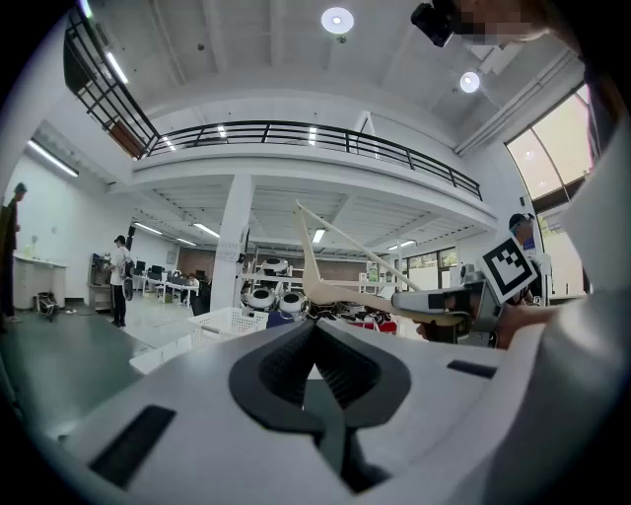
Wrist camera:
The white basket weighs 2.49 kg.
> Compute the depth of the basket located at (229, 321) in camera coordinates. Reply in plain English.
The depth is 0.74 m.
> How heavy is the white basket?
The white basket weighs 2.49 kg.
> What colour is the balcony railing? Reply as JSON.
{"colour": "black"}
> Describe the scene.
A wide fisheye view shows a large, bright indoor workspace with white walls, a pillar and an upper balcony. A gripper with dark jaws fills the foreground, with a white basket and assorted items beyond it. Several people are around the room, and there are desks in the background and tall windows on the right.
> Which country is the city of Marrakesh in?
Morocco
